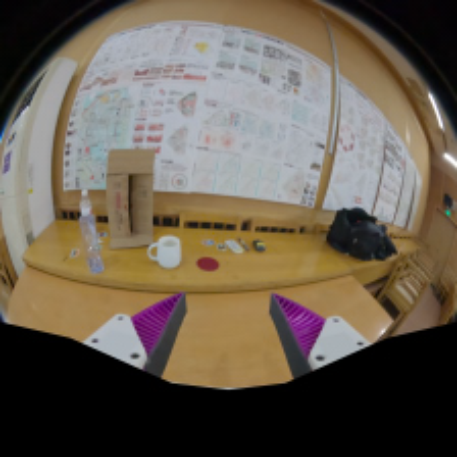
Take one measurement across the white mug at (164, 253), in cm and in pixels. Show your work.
Real span ≈ 10.5 cm
Opposite edges: (164, 237), (164, 266)
Apparent span = 266 - 237 = 29 px
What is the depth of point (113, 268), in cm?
54.5
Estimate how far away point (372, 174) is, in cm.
119.6
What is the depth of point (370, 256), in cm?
93.2
